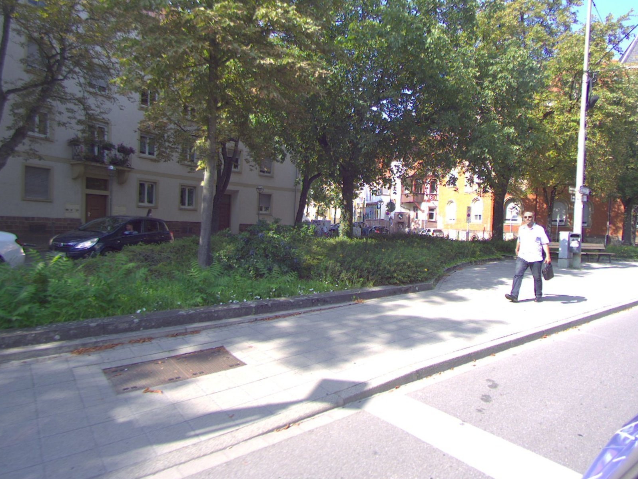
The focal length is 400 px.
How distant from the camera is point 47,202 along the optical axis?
66.0ft

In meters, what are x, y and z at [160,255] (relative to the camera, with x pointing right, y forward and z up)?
(-3.75, 9.34, -0.38)

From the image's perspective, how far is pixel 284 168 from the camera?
3315cm

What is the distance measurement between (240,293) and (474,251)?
36.2 feet

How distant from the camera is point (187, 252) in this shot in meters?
10.1

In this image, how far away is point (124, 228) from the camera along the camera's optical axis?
502 inches

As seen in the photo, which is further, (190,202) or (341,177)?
(190,202)

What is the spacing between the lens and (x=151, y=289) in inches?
232

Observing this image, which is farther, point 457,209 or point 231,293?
point 457,209

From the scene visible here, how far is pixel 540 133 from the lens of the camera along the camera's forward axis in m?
15.7

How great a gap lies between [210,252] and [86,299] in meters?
5.53

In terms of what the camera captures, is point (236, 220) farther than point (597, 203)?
No

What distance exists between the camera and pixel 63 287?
15.2 feet

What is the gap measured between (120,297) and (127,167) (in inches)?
792

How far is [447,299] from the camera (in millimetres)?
7332

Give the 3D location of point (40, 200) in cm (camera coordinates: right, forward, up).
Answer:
(-1407, 1978, 189)

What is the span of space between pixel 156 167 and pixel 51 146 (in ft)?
20.7

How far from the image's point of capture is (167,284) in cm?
650

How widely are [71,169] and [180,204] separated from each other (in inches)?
443

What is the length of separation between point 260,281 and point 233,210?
24187 millimetres

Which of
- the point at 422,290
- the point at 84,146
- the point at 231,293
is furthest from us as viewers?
the point at 84,146

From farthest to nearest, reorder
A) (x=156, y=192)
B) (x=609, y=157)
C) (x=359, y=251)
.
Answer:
(x=156, y=192)
(x=609, y=157)
(x=359, y=251)

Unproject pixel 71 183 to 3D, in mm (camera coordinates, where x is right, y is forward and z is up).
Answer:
(-13393, 21163, 2928)
